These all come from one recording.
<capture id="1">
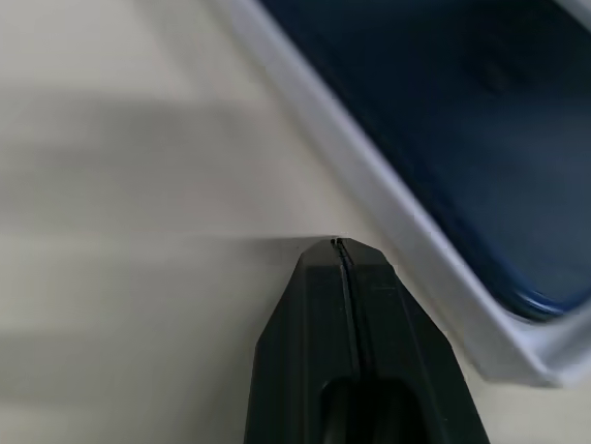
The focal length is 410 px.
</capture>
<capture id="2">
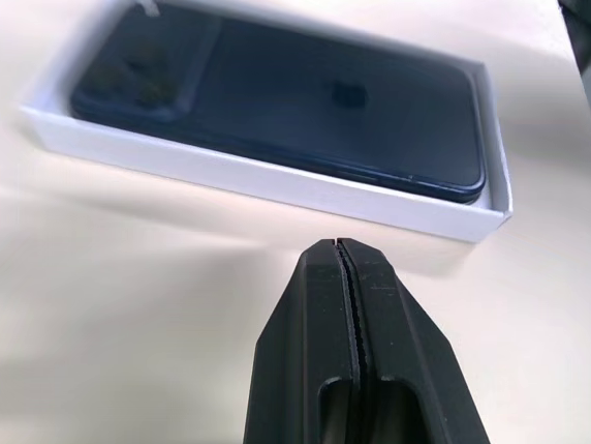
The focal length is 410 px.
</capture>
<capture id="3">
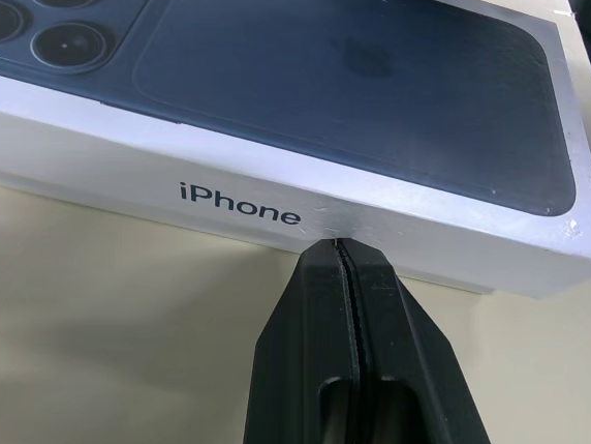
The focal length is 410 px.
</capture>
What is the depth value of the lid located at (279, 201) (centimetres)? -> 8.9 cm.
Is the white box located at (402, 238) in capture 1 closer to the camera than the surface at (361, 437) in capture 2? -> Nope.
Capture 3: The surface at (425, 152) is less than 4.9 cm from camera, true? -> Nope.
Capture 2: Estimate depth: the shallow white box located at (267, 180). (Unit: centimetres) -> 14.2 cm.
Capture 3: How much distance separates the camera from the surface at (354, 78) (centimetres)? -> 10.3 cm.
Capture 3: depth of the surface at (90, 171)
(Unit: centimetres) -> 9.1 cm.
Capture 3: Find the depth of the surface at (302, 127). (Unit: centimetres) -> 9.2 cm.
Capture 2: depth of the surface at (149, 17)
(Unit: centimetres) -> 17.0 cm.
